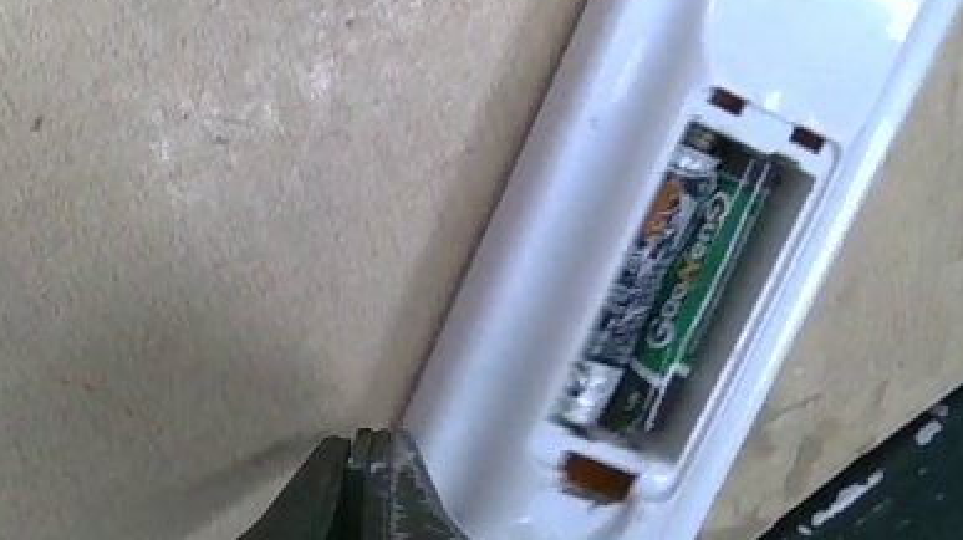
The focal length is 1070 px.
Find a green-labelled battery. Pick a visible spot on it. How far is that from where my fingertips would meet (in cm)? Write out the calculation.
Where the fingertips would meet: pixel (367, 446), depth: about 14.8 cm
Green-labelled battery: pixel (697, 279), depth: about 15.1 cm
Forward = object depth - fingertip depth = 15.1 - 14.8 = 0.3 cm
Right of the fingertips: about 4.6 cm
Down from the fingertips: about -2.3 cm
Straight-line distance = sqrt(forward^2 + right^2 + down^2) = sqrt(0.3^2 + 4.6^2 + (-2.3)^2) = 5.2 cm
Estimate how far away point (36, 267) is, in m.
0.129
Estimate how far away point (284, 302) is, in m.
0.147
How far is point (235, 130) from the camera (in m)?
0.134
